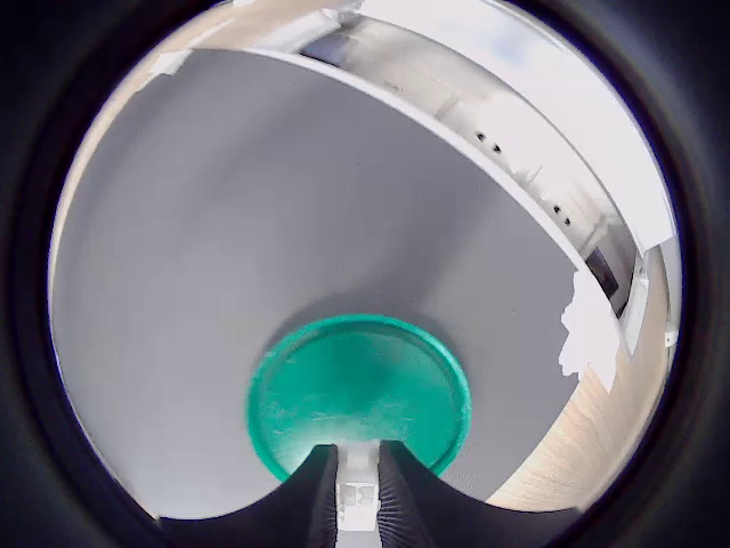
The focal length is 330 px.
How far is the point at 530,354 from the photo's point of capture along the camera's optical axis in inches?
4.67

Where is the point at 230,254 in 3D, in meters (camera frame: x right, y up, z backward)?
(-0.051, 0.011, -0.110)

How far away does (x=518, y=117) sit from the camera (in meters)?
0.157

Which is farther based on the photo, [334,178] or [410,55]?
[410,55]

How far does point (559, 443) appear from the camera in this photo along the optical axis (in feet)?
0.396

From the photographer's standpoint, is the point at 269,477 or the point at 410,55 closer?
the point at 269,477

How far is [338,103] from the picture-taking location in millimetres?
117

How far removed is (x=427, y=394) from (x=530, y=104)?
0.181 m

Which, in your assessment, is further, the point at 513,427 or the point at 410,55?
the point at 410,55

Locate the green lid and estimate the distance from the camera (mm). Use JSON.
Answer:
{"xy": [355, 393], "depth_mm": 109}

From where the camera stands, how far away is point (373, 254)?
0.376ft

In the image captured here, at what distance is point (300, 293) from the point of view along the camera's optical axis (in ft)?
0.365

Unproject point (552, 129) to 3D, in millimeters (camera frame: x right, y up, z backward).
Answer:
(122, 102, -145)

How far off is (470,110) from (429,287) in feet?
0.484

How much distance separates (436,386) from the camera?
0.365ft

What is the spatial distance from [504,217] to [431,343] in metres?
0.060

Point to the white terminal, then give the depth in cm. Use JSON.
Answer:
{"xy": [357, 496], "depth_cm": 10.5}

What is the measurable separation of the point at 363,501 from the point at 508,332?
0.096 metres

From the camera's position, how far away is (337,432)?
10.8 centimetres
